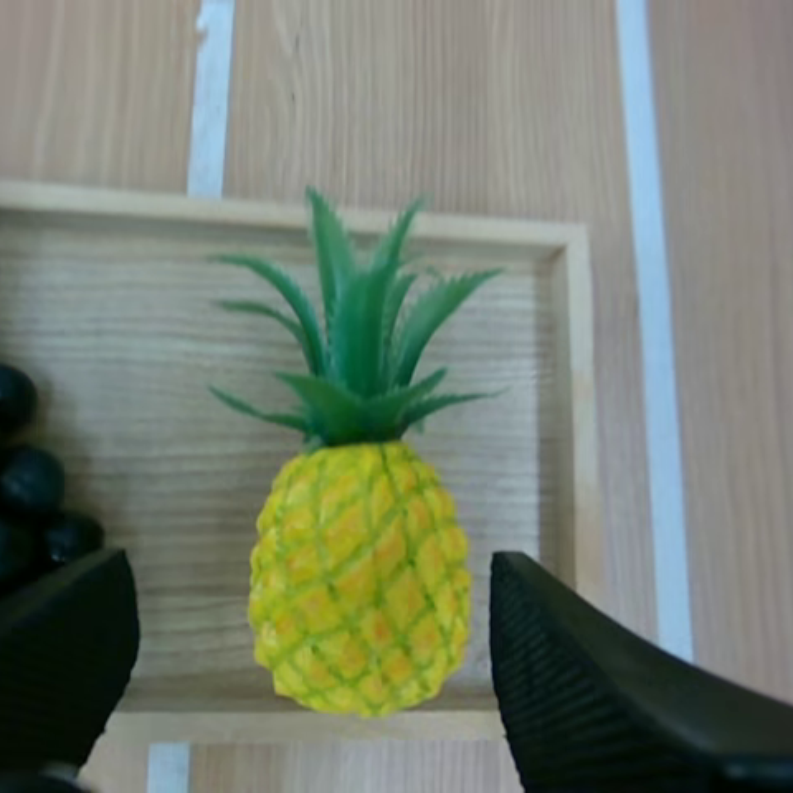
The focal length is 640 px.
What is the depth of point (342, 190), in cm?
23.1
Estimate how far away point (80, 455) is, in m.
0.198
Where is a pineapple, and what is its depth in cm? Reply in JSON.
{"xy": [362, 569], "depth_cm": 14.3}
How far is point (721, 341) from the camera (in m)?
0.235
